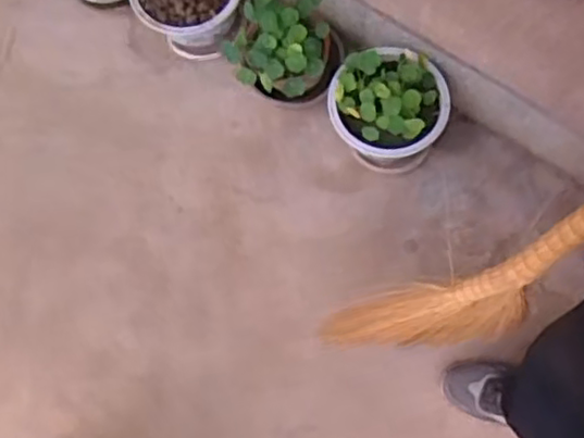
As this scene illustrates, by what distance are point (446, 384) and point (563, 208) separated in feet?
1.403

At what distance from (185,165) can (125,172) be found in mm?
116

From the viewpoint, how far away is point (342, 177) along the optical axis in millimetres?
1439

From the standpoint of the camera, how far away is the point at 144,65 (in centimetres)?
157.2

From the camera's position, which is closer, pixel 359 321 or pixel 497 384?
pixel 359 321

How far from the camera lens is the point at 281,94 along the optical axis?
1424mm

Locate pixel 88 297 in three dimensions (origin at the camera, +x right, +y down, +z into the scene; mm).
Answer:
(-376, 147, 1409)

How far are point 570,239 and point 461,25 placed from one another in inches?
22.21

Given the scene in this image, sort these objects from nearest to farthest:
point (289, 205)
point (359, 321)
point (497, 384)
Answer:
point (359, 321) → point (497, 384) → point (289, 205)

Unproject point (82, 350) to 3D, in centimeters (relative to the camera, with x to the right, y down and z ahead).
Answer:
(-37.9, 24.1, 137.3)

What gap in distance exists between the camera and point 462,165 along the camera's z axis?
1.406 meters

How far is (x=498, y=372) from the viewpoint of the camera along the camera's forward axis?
1.280m

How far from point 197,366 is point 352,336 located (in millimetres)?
346

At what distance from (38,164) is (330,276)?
635 mm

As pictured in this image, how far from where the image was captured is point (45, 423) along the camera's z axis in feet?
4.418

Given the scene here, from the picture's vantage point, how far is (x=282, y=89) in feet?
4.639

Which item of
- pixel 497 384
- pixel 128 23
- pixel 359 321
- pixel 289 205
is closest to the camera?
pixel 359 321

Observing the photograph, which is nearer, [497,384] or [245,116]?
[497,384]

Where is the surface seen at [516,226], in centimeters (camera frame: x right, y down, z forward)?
(44.7, 1.5, 141.1)

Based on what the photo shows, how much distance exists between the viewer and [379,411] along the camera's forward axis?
1313 millimetres

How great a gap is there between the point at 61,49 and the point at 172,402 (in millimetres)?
770

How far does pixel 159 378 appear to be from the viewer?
1.331 metres
